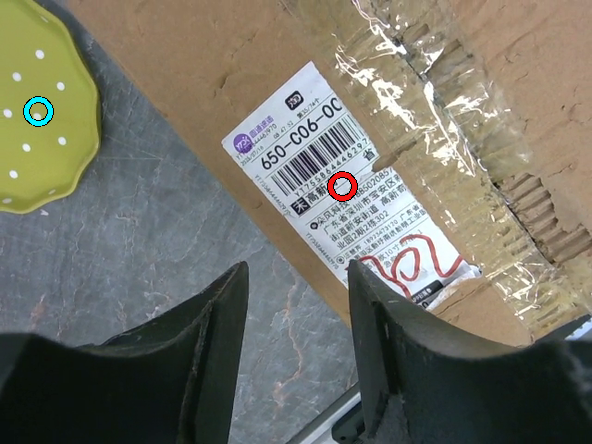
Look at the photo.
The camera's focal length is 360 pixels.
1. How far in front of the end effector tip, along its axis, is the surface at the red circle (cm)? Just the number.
3.1
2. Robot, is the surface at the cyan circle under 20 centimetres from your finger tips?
No.
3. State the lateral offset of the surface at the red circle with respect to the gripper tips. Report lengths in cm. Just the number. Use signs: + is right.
1.9
